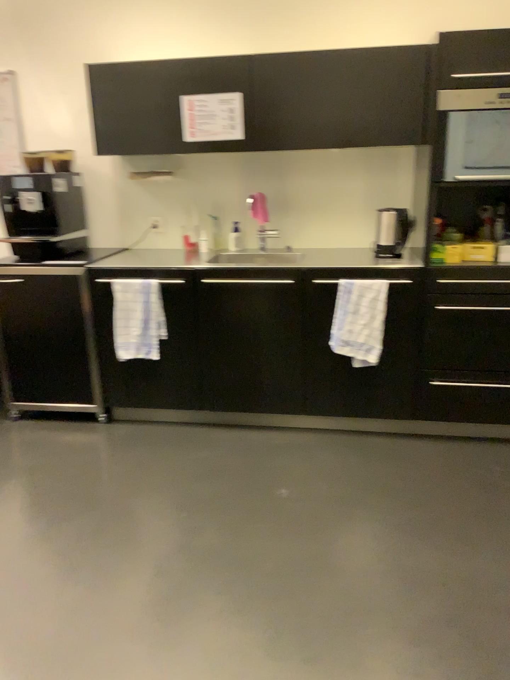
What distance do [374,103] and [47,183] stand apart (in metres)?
1.84

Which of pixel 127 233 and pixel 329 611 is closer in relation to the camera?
pixel 329 611

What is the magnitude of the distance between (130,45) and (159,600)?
2.76 metres

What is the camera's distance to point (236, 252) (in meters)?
3.23

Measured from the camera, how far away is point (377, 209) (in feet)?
10.1

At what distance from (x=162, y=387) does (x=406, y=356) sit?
1284 mm

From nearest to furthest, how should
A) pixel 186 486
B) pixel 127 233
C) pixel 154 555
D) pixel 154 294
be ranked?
pixel 154 555
pixel 186 486
pixel 154 294
pixel 127 233

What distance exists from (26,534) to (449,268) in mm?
2148

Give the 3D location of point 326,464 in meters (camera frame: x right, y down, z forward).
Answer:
(0.34, 0.63, 2.68)

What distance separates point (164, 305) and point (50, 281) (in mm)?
615

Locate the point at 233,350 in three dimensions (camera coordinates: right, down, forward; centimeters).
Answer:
(-10, 9, 291)

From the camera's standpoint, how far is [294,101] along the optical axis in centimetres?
275

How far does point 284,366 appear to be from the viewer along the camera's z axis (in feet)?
9.51

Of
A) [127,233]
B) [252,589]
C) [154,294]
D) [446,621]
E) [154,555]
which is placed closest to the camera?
[446,621]

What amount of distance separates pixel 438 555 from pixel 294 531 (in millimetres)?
531

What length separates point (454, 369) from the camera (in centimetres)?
279

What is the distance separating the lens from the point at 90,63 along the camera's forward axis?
2910 mm

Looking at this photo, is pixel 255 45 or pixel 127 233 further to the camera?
pixel 127 233

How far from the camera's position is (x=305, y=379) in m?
2.91

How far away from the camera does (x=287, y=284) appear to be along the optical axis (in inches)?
108

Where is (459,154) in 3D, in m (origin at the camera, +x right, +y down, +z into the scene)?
(0.90, -0.78, 2.49)

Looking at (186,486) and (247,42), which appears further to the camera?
(247,42)

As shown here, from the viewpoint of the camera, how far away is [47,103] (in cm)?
326
